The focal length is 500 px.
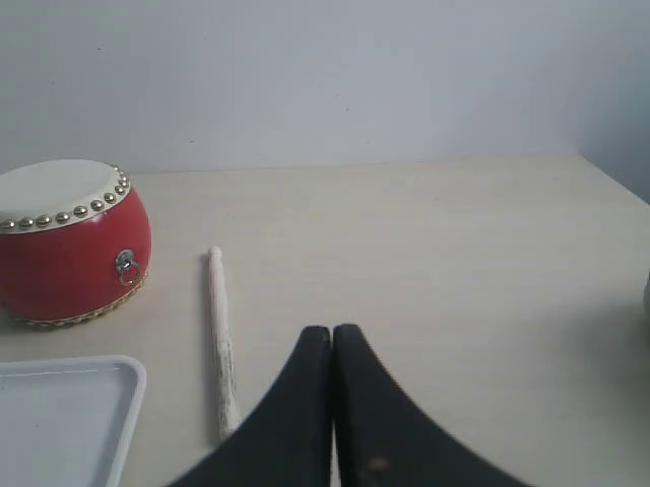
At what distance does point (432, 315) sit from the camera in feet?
1.375

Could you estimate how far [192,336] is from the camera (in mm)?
392

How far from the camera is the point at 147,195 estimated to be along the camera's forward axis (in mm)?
599

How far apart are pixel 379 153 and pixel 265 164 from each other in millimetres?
155

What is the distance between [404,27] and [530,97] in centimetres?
19.1

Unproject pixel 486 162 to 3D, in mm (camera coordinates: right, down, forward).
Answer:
(226, -85, 694)

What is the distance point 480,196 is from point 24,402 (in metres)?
0.498

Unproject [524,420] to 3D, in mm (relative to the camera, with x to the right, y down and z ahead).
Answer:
(132, 129, 331)

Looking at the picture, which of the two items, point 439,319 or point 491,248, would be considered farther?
point 491,248

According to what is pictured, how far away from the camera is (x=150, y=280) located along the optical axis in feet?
1.488

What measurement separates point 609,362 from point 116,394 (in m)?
0.356

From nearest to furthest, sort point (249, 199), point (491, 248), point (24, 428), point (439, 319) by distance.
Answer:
1. point (24, 428)
2. point (439, 319)
3. point (491, 248)
4. point (249, 199)

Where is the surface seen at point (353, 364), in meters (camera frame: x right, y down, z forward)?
(0.006, 0.027, 0.095)

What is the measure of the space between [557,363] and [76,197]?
38.2 centimetres

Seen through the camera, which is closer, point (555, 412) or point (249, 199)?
point (555, 412)

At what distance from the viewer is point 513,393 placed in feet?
1.150

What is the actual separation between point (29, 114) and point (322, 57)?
37.6cm

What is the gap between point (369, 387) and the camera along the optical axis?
0.087 metres

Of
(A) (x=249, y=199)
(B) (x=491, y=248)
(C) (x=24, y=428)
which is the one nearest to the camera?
(C) (x=24, y=428)

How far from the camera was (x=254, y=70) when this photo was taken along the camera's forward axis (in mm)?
614

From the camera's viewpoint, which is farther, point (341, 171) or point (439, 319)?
point (341, 171)

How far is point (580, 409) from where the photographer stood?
340mm

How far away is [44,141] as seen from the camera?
0.657m
